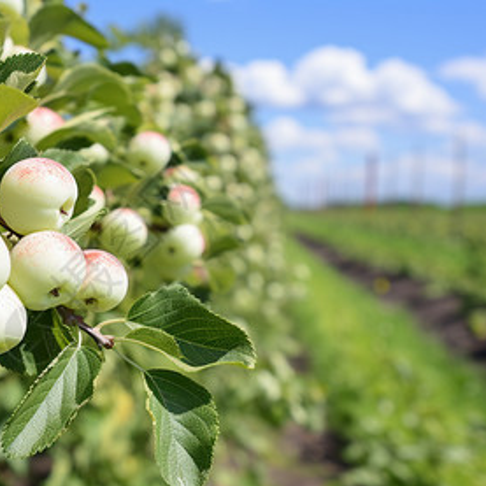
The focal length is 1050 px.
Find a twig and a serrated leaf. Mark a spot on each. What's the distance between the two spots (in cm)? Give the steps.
Twig: at (86, 327), depth ≈ 57.6 cm
Serrated leaf: at (193, 328), depth ≈ 57.1 cm
Difference in the image plane ≈ 5.8 cm
Depth difference = 57.6 − 57.1 = 0.5 cm
Straight-line distance = √(difference in the image plane² + depth difference²) = √(5.8² + 0.5²) = 5.8 cm
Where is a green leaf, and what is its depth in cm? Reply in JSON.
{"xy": [181, 428], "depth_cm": 56.4}
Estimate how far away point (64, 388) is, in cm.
54.6
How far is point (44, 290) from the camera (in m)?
0.54
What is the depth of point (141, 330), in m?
0.57
